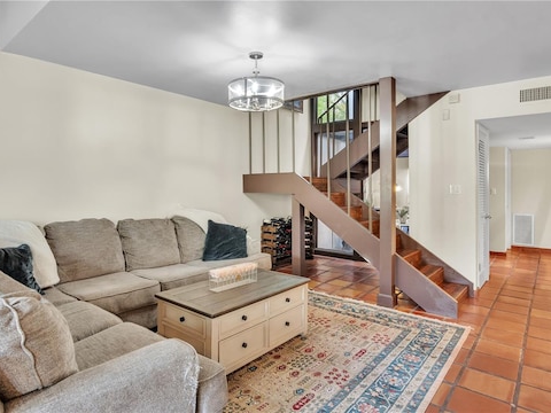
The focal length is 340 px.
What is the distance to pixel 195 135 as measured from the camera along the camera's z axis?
4465mm

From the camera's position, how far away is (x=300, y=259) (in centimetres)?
464

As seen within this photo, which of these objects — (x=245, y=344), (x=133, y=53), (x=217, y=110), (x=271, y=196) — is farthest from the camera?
(x=271, y=196)

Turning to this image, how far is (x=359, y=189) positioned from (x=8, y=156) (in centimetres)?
490

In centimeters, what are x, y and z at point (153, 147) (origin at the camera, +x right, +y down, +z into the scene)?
(-144, -69, 399)

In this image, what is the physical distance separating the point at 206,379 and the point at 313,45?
254cm

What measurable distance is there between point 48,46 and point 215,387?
116 inches

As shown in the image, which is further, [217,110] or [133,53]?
[217,110]

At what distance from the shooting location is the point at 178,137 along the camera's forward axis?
4.26 metres

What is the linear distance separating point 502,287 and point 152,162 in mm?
4564

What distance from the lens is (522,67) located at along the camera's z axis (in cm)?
337

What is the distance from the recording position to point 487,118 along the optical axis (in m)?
3.96

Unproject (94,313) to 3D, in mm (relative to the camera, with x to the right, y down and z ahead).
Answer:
(-1142, 677, 2125)

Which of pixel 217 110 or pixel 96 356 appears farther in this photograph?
pixel 217 110

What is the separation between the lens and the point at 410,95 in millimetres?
4325

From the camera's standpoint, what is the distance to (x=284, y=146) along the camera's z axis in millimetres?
5774

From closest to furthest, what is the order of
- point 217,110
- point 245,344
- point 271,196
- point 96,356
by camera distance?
point 96,356 → point 245,344 → point 217,110 → point 271,196

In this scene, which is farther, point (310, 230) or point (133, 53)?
point (310, 230)

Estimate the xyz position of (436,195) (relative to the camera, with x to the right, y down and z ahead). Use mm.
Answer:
(1984, -134, 4351)

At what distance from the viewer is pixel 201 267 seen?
11.3 ft

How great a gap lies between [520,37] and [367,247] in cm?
228

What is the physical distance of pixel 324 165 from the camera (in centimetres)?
624

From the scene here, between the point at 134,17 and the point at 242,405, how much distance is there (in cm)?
257
